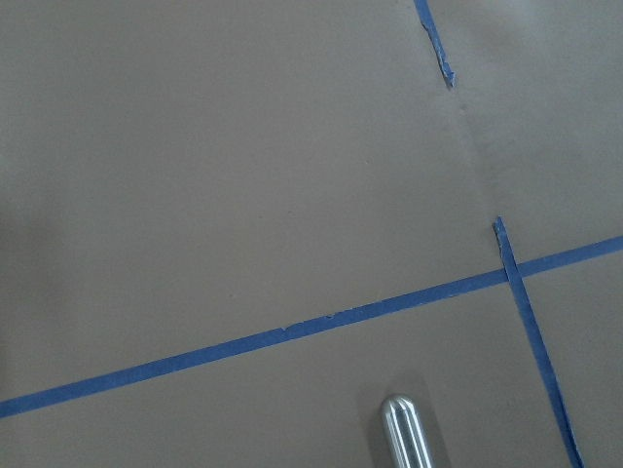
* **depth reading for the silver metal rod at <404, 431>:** 29cm
